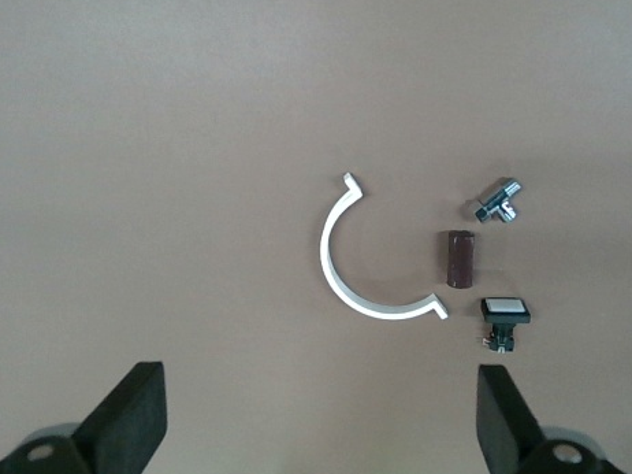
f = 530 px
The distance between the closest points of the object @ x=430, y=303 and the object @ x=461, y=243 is 22 mm.
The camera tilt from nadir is 17 deg.
